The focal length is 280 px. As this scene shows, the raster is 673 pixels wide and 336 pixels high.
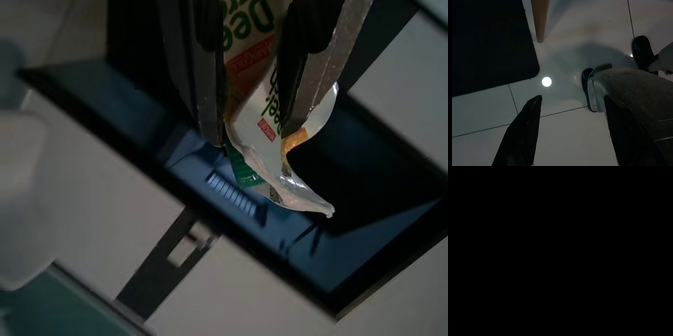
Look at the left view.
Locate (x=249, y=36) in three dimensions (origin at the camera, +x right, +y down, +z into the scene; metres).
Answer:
(0.008, -0.042, 0.086)

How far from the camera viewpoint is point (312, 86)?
0.241ft

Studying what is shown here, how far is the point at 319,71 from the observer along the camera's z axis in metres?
0.07

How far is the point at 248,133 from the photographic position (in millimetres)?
77

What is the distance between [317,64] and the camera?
69 mm

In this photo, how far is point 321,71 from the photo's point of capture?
6.9 cm

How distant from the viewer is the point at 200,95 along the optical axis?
0.08 m

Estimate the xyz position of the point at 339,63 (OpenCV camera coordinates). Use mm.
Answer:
(29, -27, 69)

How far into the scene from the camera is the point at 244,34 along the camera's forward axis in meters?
0.09

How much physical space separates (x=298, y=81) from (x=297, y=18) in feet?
0.05

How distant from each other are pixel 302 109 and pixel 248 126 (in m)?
0.02

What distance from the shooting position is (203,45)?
2.60 inches

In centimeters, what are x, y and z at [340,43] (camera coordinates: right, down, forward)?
(2.8, -3.1, 6.6)

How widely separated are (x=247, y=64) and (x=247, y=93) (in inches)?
0.43

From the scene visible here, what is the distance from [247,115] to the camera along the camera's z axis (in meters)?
0.08
